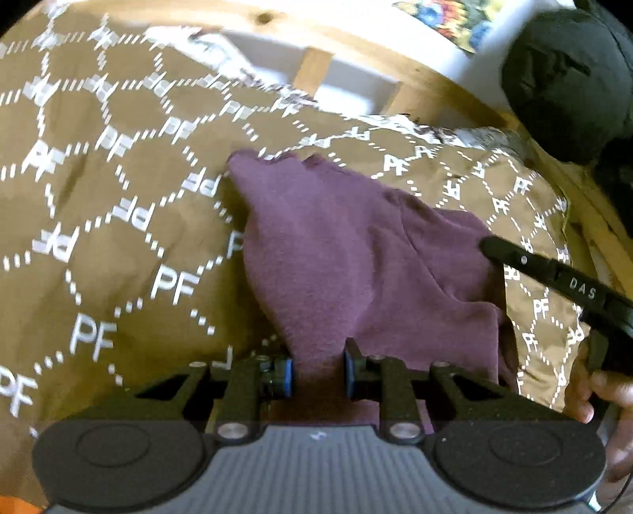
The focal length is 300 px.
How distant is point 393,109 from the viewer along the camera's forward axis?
1.621ft

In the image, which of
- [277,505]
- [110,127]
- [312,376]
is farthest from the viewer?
[110,127]

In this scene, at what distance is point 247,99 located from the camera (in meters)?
0.30

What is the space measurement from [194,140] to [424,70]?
0.45 meters

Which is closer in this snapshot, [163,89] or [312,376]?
[312,376]

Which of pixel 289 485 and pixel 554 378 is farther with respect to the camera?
pixel 554 378

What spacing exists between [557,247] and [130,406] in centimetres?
58.3

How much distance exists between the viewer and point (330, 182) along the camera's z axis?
0.802 ft

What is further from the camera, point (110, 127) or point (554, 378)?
point (554, 378)

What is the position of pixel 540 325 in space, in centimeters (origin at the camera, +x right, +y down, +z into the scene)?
(30.8, 7.0, 32.0)

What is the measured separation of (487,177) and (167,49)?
0.48 meters

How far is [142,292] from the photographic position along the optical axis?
0.17 m

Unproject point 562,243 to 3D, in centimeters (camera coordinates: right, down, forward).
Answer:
(44.2, -5.7, 39.6)

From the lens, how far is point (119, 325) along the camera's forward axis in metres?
0.15

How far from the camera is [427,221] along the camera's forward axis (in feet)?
0.79

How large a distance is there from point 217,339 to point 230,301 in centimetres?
3.2

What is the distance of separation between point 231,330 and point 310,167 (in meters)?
0.16

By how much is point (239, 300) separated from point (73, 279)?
0.12 m

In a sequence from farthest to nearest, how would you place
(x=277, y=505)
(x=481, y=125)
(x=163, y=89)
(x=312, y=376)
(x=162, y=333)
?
(x=481, y=125) → (x=163, y=89) → (x=162, y=333) → (x=312, y=376) → (x=277, y=505)

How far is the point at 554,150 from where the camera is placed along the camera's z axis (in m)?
0.36

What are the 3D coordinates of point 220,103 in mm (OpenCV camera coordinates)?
(-111, -193, 277)

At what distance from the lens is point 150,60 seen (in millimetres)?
224

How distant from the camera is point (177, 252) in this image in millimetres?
207
